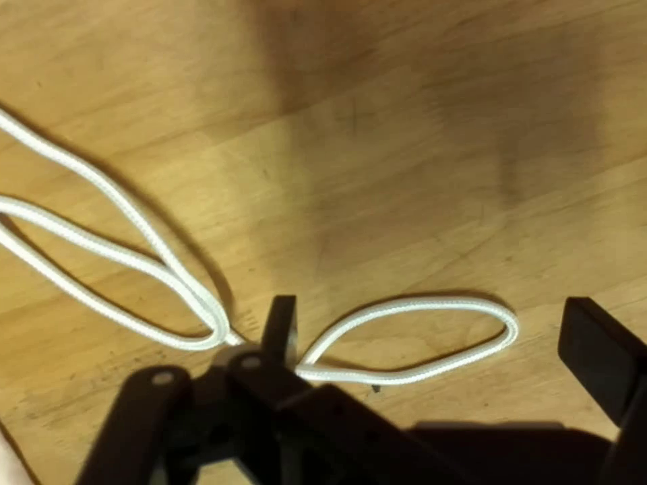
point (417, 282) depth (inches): 9.4
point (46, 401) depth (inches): 10.4
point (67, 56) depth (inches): 7.6
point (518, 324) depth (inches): 9.8
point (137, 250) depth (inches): 9.0
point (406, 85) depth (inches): 7.8
